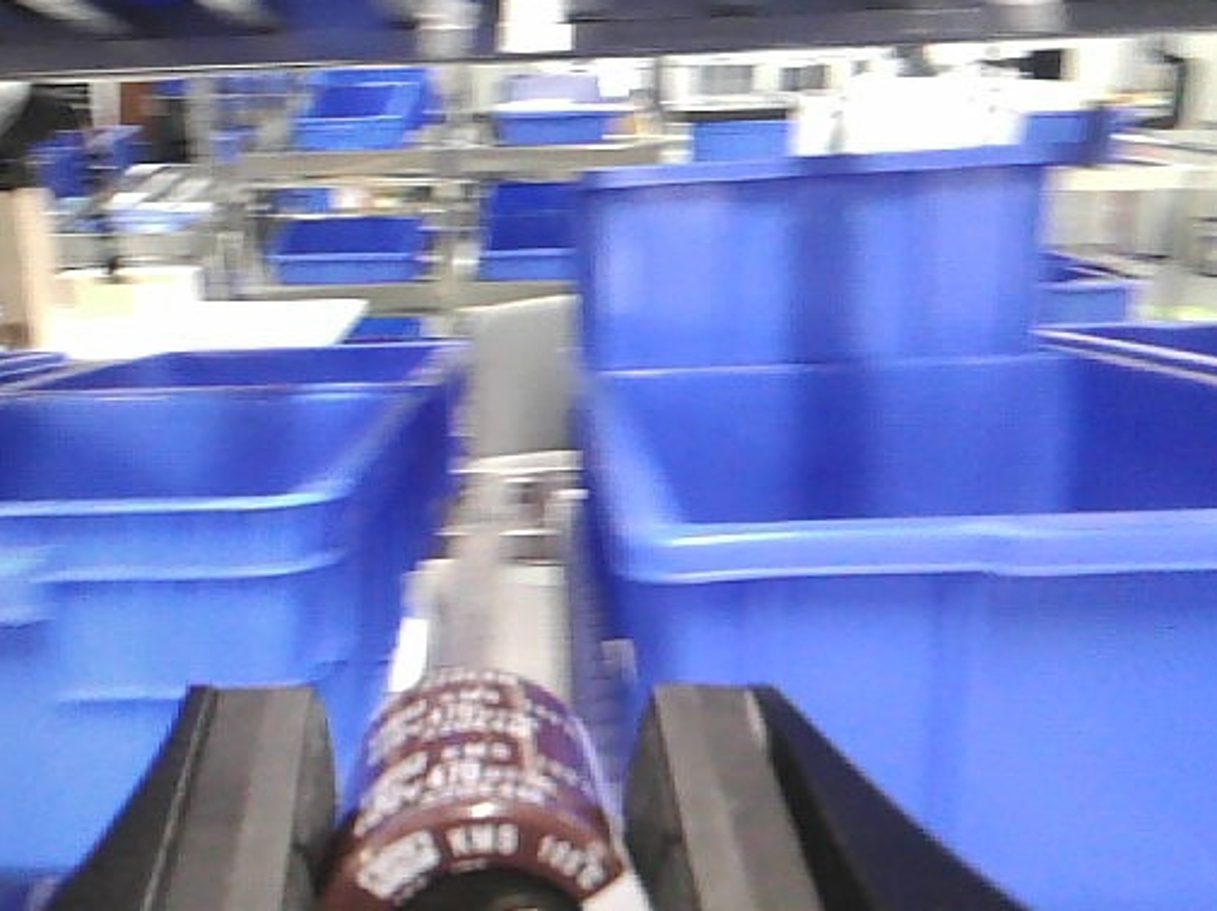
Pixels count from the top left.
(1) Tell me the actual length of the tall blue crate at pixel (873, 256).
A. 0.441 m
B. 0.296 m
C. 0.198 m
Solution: B
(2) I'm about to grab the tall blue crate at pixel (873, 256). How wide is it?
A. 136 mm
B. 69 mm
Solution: A
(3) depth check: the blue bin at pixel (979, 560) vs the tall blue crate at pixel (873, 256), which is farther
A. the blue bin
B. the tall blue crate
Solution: B
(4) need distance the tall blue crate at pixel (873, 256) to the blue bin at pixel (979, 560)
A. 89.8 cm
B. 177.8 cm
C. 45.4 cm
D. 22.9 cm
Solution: C
